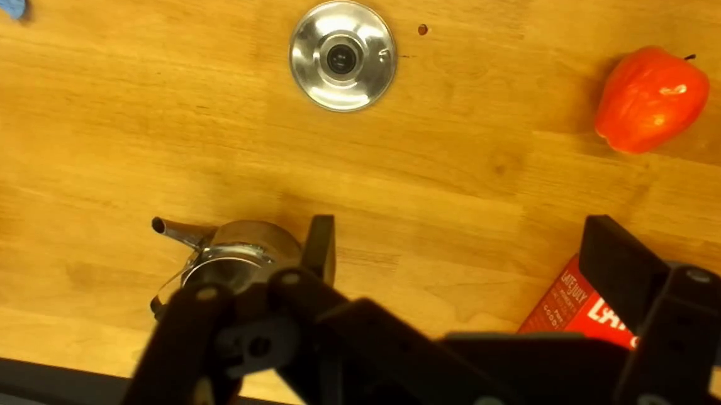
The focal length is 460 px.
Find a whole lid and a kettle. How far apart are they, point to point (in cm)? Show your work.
Whole lid: pixel (342, 90), depth ≈ 40.7 cm
Kettle: pixel (261, 242), depth ≈ 42.4 cm
Gap across the image ≈ 15.6 cm
Depth gap = 42.4 − 40.7 = 1.7 cm
Straight-line distance = √(gap across the image² + depth gap²) = √(15.6² + 1.7²) = 15.7 cm
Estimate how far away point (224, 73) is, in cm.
42.1
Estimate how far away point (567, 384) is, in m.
0.083
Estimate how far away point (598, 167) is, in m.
0.443
